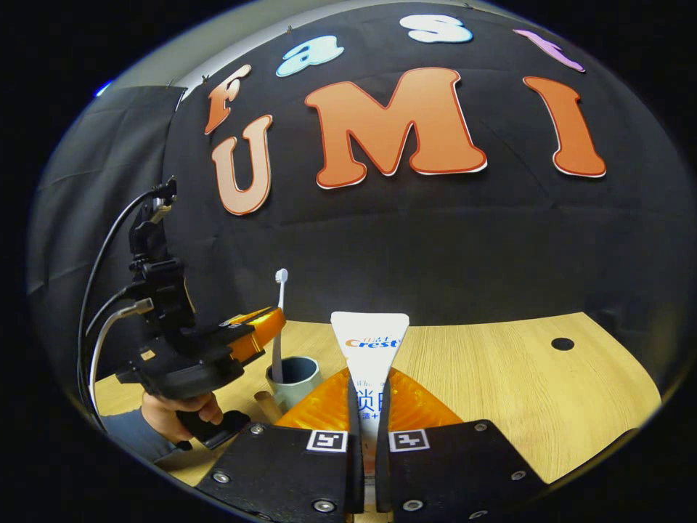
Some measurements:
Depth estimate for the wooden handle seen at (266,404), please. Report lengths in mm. 197 mm
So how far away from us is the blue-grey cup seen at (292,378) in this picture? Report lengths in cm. 28.1 cm
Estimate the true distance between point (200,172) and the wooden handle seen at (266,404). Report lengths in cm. 85.3 cm
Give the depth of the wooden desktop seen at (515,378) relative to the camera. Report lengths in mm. 241 mm
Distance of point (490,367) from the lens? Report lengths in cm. 28.8 cm
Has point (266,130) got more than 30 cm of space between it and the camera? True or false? true
